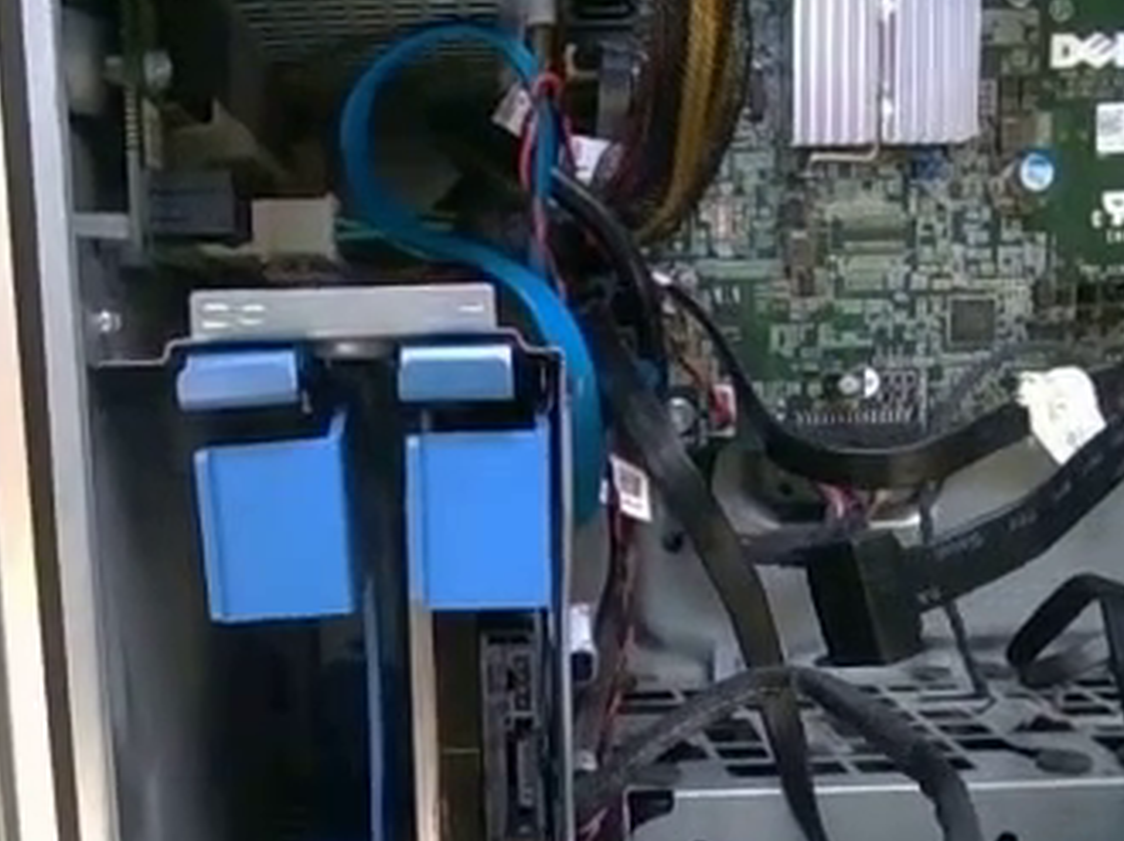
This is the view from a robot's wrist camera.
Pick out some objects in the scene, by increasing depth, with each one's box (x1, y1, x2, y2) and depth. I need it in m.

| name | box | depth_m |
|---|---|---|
| black cable | [552, 170, 668, 364] | 0.249 |
| black cable | [572, 511, 637, 756] | 0.278 |

